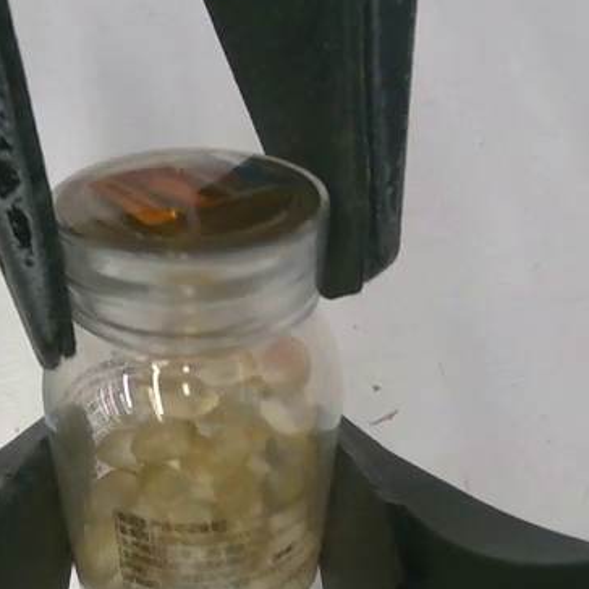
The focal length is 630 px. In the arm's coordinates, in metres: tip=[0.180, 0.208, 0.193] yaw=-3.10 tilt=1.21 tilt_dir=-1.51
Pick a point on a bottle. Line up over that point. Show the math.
Bottle: at (194, 402)
Where the gripper would land: (197, 415)
Gap right in the picture ~ 0.004 m
Gap up in the picture ~ -0.011 m (measured in the arm's xy plane; from this camera angle, the point appears above the landing spot)
Picture right, in the arm's axes = (cos(yaw), sin(yaw)) = (cos(-3.10), sin(-3.10)) = (-0.999, -0.042)
Picture up, in the arm's axes = (-sin(yaw), cos(yaw)) = (0.042, -0.999)
Move = gap right * picture right + gap up * picture up = 0.004 * (-0.999, -0.042) + (-0.011) * (0.042, -0.999) = (-0.004, 0.011) m
New position = tip + move = (0.180, 0.208) + (-0.004, 0.011) = (0.176, 0.219) m
Length of the move = sqrt((-0.004)**2 + 0.011**2) = 0.012 m
Already lined up (within 0.02 m)? 0.012 < 0.02, so yes
